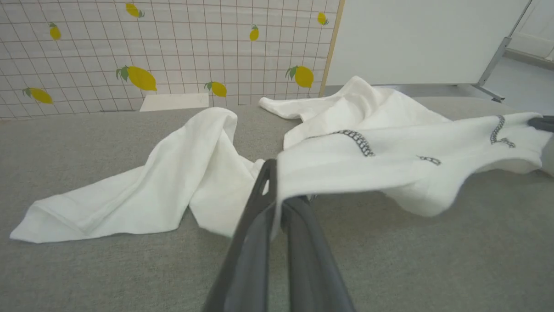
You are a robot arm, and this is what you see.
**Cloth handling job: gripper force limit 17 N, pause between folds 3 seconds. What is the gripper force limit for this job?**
17 N

**How far off is the point at (435, 6) from whoever took this picture? (in cm)**
101.1 cm

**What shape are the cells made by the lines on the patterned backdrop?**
Square

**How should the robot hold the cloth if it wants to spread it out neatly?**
Grip it by the edges or corners and pull gently

**What depth does the camera see the spot at (427, 34) at? (in cm)**
109.5 cm

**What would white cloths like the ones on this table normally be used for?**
Wiping or drying things

**Need depth of the point at (75, 11) from the camera. (in cm)**
58.3 cm

**Looking at this photo, what's the depth of the point at (27, 116)? (in cm)**
73.2 cm

